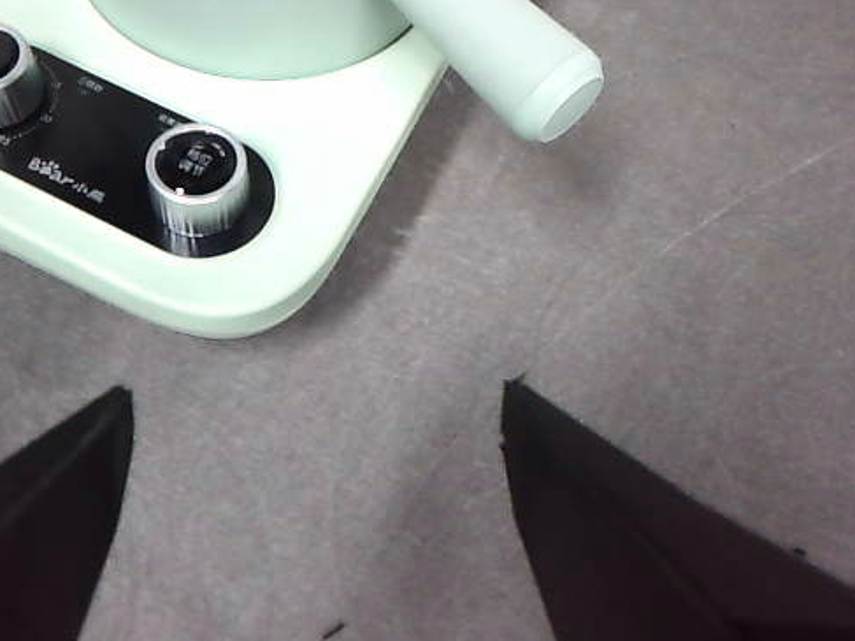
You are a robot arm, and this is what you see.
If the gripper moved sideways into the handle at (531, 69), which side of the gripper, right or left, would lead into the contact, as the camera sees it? Right
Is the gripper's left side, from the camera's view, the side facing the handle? No
